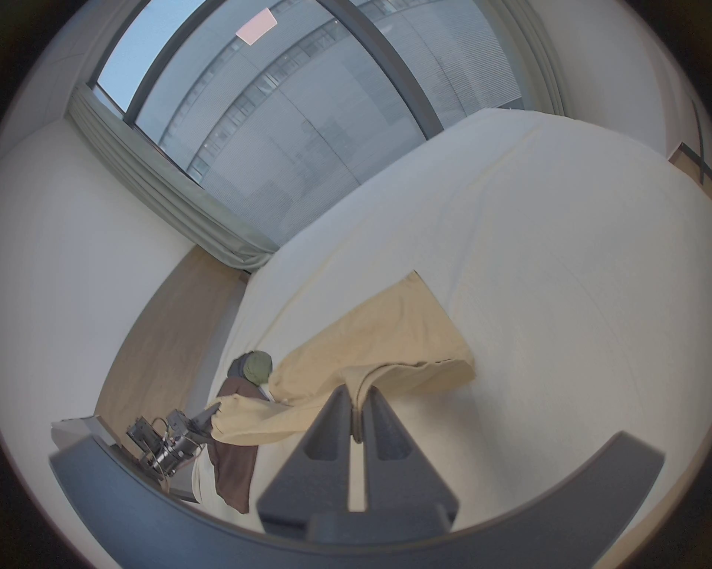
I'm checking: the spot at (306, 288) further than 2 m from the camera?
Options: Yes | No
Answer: No
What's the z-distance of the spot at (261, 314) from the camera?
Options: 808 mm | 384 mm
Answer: 808 mm
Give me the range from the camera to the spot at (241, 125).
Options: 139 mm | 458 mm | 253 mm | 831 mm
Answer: 831 mm
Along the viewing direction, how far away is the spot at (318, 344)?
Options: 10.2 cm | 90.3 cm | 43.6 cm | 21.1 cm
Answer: 43.6 cm
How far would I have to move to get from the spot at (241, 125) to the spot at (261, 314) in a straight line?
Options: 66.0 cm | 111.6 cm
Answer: 111.6 cm
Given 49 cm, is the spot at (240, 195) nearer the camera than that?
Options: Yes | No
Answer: No
